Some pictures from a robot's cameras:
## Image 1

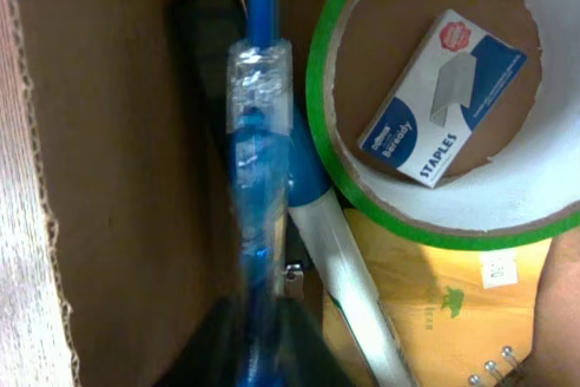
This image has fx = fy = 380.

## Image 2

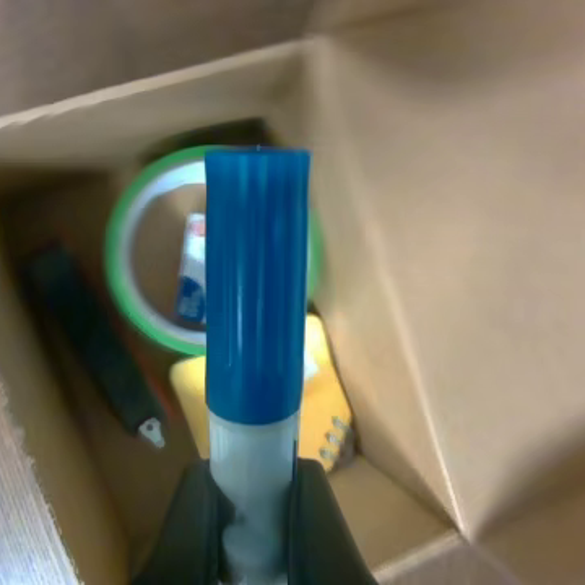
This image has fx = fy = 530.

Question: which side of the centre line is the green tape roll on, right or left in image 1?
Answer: Right

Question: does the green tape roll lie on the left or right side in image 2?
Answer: Left

